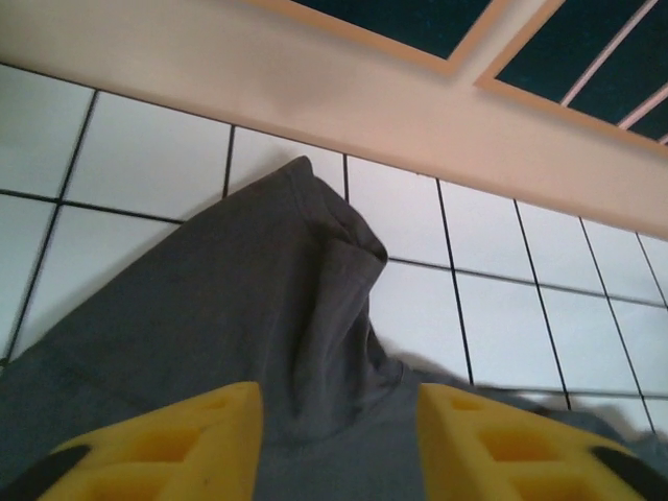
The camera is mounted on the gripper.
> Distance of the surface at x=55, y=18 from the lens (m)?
About 0.254 m.
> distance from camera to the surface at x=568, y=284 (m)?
About 0.413 m.
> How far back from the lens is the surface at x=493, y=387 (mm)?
About 323 mm.
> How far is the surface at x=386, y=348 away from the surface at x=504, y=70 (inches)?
About 8.7 in.
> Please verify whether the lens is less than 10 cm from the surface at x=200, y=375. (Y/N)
N.
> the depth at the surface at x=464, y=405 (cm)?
About 7.9 cm.
